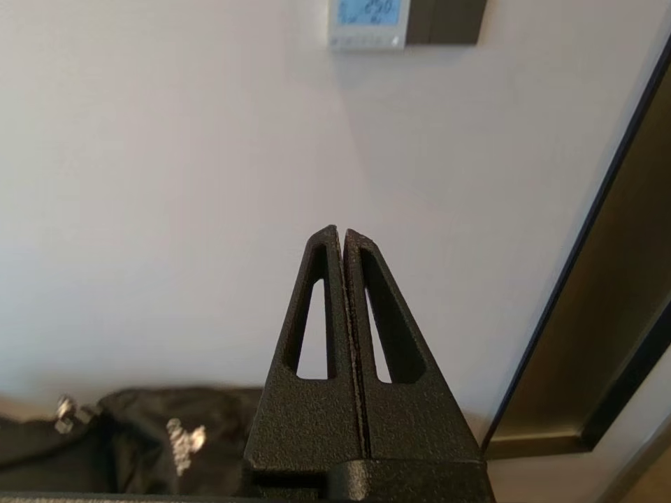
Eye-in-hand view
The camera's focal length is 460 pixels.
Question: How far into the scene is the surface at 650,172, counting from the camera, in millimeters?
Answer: 654 mm.

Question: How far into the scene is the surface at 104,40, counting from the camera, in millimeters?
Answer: 456 mm.

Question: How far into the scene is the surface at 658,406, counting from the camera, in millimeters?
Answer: 1052 mm.

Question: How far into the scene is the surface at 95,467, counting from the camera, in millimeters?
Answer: 681 mm.

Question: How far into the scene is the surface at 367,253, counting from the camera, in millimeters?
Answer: 111 mm.

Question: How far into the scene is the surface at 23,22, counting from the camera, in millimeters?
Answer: 434 mm.

